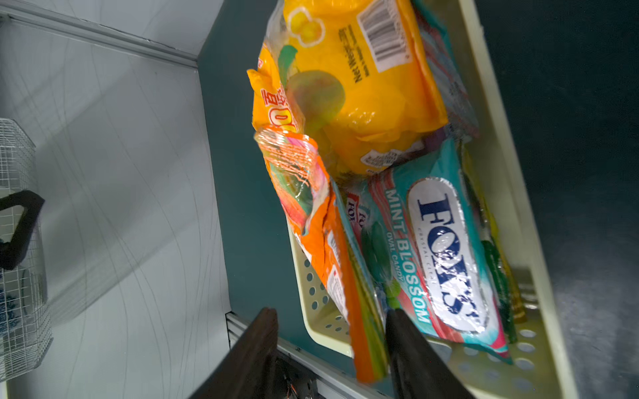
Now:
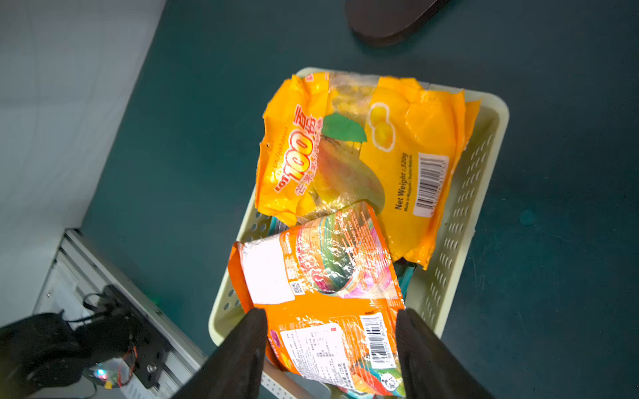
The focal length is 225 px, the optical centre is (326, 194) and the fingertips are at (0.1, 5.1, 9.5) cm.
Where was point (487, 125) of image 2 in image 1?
out of view
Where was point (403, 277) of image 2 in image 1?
[440, 155]
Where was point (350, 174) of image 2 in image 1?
[305, 95]
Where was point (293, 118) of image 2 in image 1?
[264, 102]
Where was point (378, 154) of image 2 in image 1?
[312, 51]
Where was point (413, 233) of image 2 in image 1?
[395, 90]
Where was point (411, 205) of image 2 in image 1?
[371, 65]
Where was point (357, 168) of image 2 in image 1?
[304, 81]
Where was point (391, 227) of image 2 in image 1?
[364, 103]
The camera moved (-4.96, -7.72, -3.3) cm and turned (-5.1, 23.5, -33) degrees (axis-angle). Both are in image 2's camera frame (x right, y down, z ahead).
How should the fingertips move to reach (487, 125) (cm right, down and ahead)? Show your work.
In image 1: out of view, so can't triangulate
Depth by eye ≈ 19.6 cm
Right of the camera ≈ 14.1 cm
Down from the camera ≈ -5.6 cm
From the fingertips = (right, down, depth) - fingertips = (14.1, -5.6, 19.6) - (0.1, 5.1, 9.5) = (14.0, -10.7, 10.1) cm
Between the fingers? no
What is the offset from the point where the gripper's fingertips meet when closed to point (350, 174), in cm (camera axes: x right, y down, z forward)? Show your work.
In image 1: (305, 95)
Lens distortion: small
Without the rotation = (305, 95) rotated by (5.1, -23.5, 33) degrees = (280, 40)
Parallax in y = 40 - 174 = -134 px
Pixels from centre = 40 - 194 = -154 px
Depth = (focal length * move down - pixels from centre * move ahead) / parallax = (225 * (-7.72) - (-154) * (-3.3)) / (-134) = (-1737 - 508.2) / (-134) = -2245.2 / (-134) = 16.8 cm
Right of the camera = (x - centre x) * depth / focal length = (350 - 326) * 16.8 / 225 = 1.8 cm
Down from the camera = (y - centre y) * depth / focal length = (174 - 194) * 16.8 / 225 = -1.5 cm
From the fingertips = (right, down, depth) - fingertips = (1.8, -1.5, 16.8) - (0.1, 5.1, 9.5) = (1.7, -6.6, 7.3) cm
Between the fingers? no
